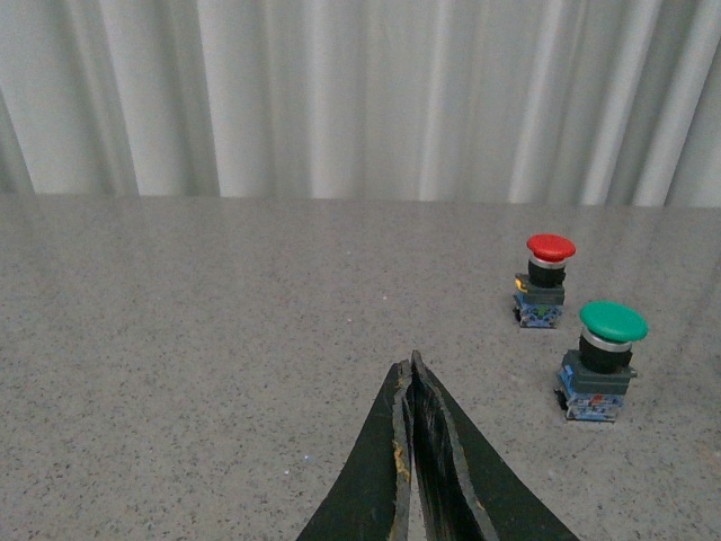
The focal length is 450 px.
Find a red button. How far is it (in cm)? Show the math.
Position in the image: (552, 248)
Endpoints: (530, 247), (575, 247)
Apparent span = 575 - 530 = 45 px
True span ≈ 3.5 cm
Depth = focal length × true span / apparent span = 450 × 3.5 / 45 = 35.0 cm
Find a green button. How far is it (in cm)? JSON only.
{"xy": [610, 320], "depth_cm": 26.4}
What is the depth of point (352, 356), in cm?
35.4
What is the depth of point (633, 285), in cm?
46.0
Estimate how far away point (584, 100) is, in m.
0.633
